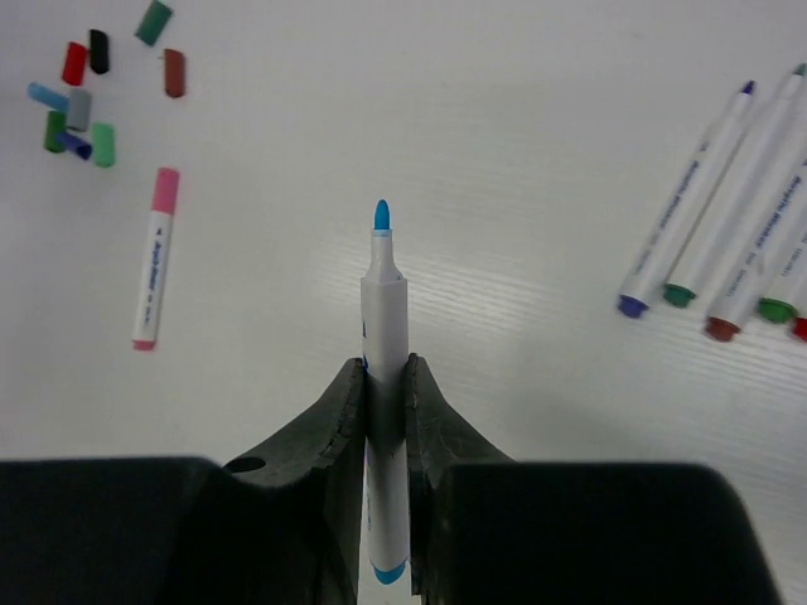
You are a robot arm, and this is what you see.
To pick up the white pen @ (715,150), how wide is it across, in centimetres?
1.4
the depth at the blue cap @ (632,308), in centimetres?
21.8
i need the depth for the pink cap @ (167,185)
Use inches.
12.9
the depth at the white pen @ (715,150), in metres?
0.213
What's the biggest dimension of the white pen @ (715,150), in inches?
4.4
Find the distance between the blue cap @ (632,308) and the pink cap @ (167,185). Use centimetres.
29.1
